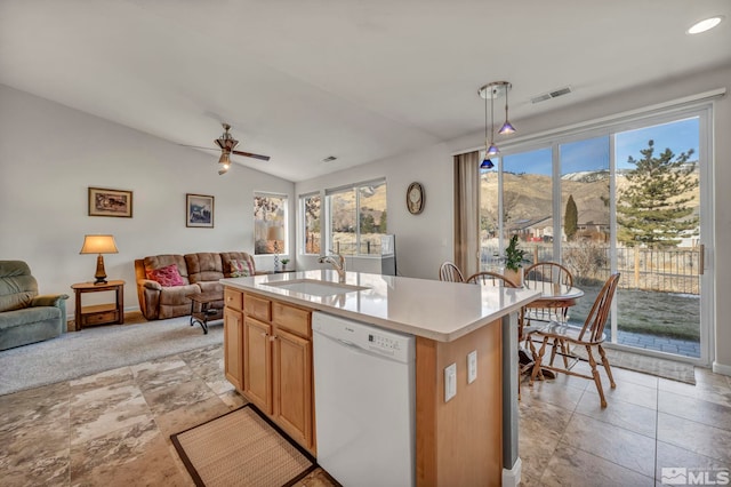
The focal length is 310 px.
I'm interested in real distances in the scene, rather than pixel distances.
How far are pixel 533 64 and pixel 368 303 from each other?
101 inches

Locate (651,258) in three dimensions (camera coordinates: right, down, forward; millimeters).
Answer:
(2868, 155, 3117)

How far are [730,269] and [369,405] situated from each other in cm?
341

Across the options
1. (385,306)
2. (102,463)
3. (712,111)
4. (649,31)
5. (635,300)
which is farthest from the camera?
(635,300)

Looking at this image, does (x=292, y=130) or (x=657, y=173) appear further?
(x=292, y=130)

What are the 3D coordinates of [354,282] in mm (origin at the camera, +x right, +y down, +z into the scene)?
(-76, 275, 2170)

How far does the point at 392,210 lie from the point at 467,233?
4.73 feet

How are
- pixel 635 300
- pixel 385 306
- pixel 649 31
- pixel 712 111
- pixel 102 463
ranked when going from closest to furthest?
pixel 385 306 → pixel 102 463 → pixel 649 31 → pixel 712 111 → pixel 635 300

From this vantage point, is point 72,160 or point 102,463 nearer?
point 102,463

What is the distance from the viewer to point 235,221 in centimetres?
661

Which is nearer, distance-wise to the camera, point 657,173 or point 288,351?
point 288,351

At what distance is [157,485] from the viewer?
1.57m

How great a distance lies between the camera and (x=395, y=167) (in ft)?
17.1

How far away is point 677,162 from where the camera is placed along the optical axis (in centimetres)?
297

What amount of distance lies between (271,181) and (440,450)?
684 cm

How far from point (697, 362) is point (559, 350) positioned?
42.4 inches

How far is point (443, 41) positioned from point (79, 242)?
5936 mm

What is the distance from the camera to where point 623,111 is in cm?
310

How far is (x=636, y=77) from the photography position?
2.79 m

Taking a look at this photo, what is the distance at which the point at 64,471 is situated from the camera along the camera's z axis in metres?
1.67

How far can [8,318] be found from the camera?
344cm

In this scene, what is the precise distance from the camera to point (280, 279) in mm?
2426

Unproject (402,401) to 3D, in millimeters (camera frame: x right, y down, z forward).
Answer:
(137, 582, 1144)
